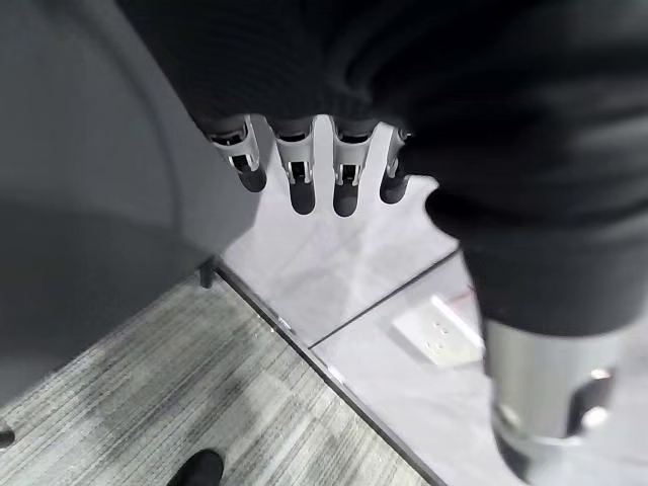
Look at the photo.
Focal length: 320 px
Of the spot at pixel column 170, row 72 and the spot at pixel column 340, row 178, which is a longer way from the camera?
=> The spot at pixel column 340, row 178
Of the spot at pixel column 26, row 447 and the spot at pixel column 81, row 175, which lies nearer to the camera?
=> The spot at pixel column 81, row 175
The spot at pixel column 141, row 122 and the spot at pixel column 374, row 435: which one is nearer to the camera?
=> The spot at pixel column 141, row 122
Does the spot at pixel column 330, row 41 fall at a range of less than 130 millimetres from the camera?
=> Yes
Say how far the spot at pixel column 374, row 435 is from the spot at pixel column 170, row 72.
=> 741 millimetres
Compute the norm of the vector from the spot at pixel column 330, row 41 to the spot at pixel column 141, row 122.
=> 168 millimetres
